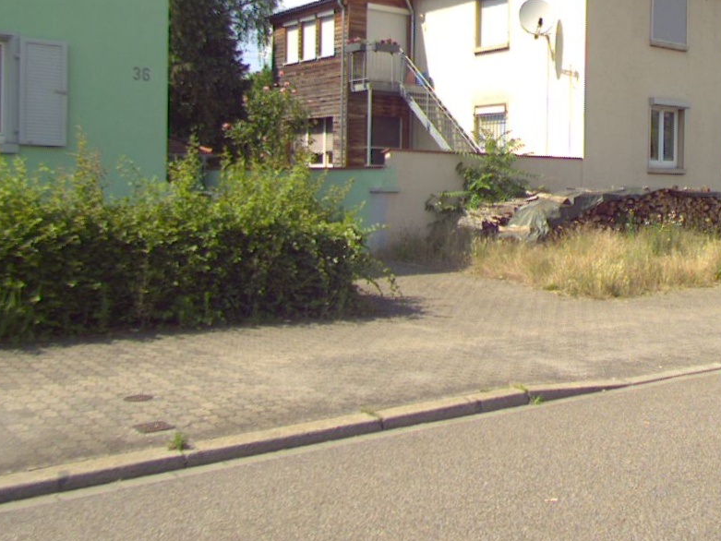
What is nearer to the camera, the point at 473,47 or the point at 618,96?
the point at 618,96

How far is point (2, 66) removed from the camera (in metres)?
14.1

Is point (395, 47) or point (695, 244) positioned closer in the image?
point (695, 244)

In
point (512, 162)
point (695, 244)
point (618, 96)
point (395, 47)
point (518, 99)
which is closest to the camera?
point (695, 244)

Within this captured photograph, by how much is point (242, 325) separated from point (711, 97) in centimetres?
1710

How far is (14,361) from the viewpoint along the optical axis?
781 centimetres

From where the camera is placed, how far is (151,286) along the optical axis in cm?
948

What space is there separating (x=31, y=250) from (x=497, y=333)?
4.46 meters

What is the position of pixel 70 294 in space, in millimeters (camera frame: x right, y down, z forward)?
(-2653, 202, 9093)

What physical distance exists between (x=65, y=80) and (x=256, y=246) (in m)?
5.91

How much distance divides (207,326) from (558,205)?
27.8 feet

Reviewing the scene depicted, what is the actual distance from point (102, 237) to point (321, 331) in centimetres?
225

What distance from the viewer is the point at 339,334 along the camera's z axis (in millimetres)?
9158

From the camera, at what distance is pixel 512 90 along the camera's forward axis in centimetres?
2231

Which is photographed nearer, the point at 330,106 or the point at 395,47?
the point at 395,47

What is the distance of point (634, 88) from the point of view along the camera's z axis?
2096 cm

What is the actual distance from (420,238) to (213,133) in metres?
13.6

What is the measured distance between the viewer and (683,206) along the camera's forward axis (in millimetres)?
17843

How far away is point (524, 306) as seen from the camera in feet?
37.1

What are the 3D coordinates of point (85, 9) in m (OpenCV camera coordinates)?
(-4.12, -3.84, 14.46)

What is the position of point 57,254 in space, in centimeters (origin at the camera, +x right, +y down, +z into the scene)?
(-274, -17, 897)

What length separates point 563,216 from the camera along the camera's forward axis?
16066 mm

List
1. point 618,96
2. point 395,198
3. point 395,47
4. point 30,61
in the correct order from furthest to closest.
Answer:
point 395,47 → point 618,96 → point 395,198 → point 30,61
